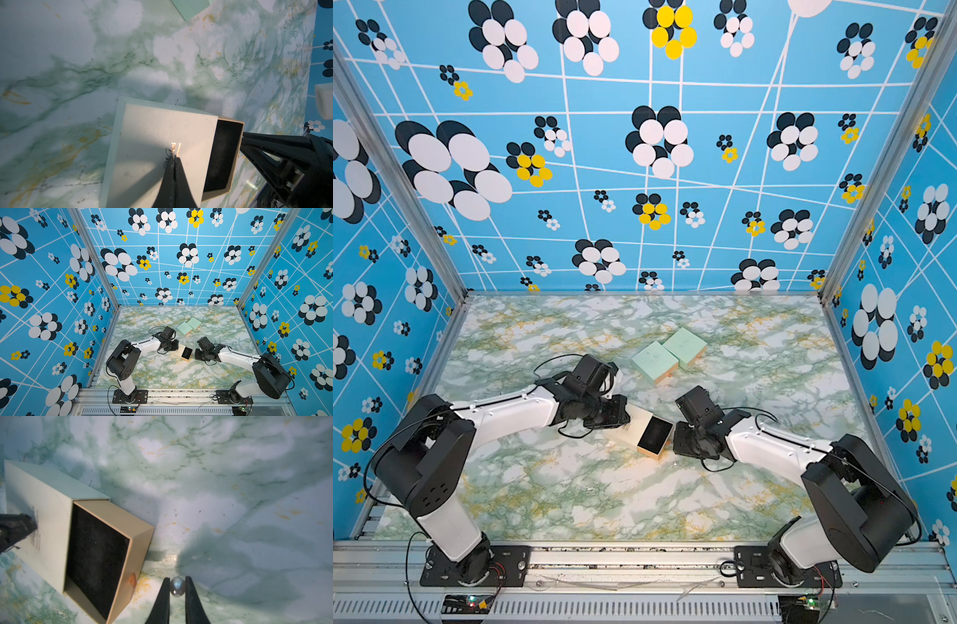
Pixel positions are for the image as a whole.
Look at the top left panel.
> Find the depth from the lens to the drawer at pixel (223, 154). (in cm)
14.1 cm
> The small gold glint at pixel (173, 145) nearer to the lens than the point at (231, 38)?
yep
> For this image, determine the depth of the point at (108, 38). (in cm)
9.3 cm
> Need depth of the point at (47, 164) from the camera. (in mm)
83 mm
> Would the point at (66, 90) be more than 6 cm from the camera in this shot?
yep
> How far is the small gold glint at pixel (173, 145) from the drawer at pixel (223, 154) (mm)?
82 mm
